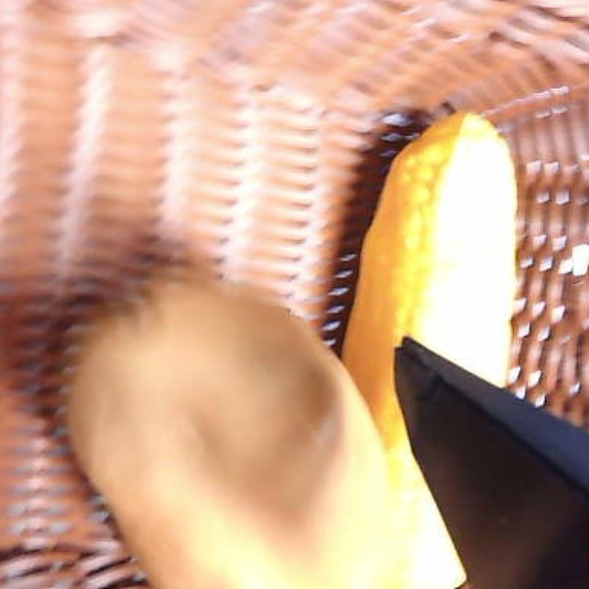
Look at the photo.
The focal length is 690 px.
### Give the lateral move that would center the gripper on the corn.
right by 68 millimeters

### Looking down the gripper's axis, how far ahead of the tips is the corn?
56 millimeters

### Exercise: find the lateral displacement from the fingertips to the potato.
right by 7 millimeters

